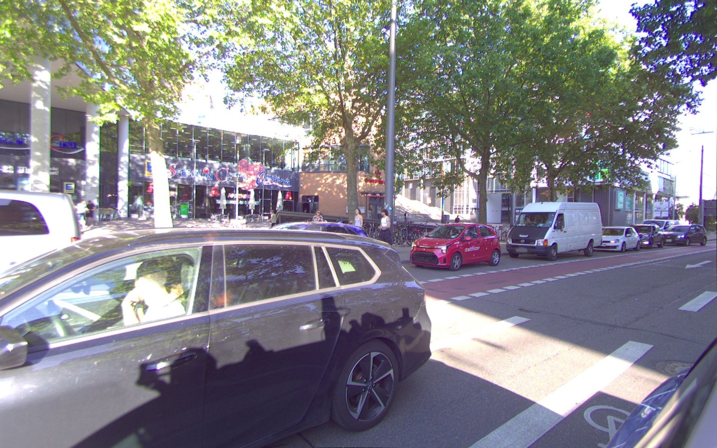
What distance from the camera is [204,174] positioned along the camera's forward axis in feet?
130

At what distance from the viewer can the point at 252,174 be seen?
42841 millimetres

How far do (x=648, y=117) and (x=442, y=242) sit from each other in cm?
2561

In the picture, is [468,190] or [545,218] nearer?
[545,218]

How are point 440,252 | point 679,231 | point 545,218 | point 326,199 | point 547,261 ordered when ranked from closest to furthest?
point 440,252 → point 547,261 → point 545,218 → point 679,231 → point 326,199

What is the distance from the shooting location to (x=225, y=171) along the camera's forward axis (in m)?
41.0

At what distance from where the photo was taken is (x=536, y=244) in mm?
15330

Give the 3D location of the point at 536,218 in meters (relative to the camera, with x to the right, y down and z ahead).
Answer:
(8.44, -0.06, 17.12)

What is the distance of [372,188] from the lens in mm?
45589

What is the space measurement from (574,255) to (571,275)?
24.3 ft

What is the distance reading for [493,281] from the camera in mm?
9423

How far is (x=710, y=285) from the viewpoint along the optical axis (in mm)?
8826

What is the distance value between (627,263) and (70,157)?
1591 inches

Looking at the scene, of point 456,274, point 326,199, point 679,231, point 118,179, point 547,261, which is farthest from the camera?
point 326,199

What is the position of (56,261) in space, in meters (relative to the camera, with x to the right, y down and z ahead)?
(-1.51, 0.21, 1.88)

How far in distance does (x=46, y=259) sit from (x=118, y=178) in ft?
124

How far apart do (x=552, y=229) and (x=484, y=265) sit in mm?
4705

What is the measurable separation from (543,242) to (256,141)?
130 ft

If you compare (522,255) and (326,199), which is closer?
(522,255)

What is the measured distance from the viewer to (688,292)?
8.05 m

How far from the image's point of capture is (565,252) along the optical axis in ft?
62.4

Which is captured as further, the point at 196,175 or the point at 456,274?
the point at 196,175

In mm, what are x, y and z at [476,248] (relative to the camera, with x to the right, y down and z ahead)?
(4026, 896, 12191)
